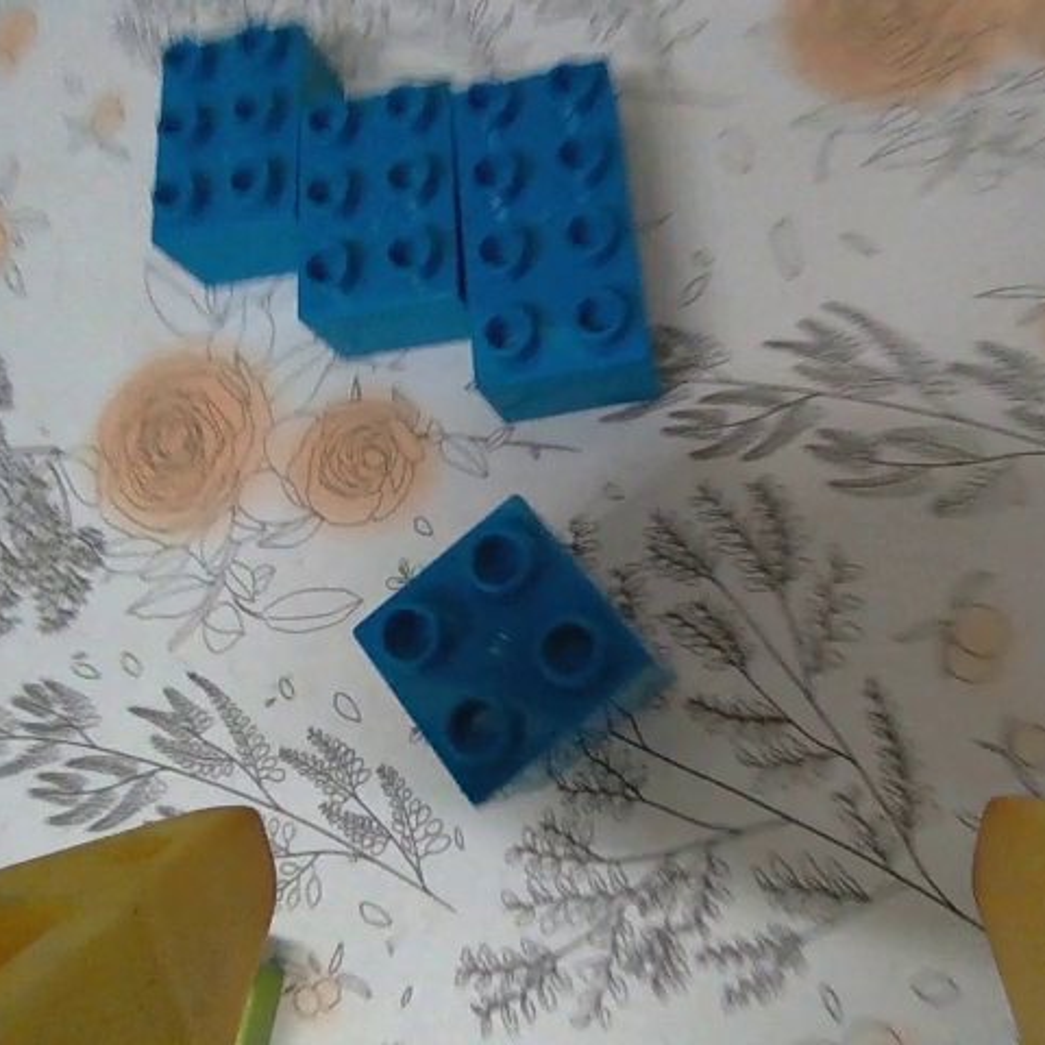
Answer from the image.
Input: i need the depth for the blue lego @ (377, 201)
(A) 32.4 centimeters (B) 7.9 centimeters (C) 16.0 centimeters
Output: (C)
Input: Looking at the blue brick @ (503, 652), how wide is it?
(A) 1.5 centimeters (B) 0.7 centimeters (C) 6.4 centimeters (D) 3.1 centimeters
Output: (D)
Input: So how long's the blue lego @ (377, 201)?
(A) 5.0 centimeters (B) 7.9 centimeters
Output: (A)
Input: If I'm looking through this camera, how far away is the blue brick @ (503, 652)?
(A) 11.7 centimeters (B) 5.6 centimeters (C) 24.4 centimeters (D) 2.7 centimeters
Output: (A)
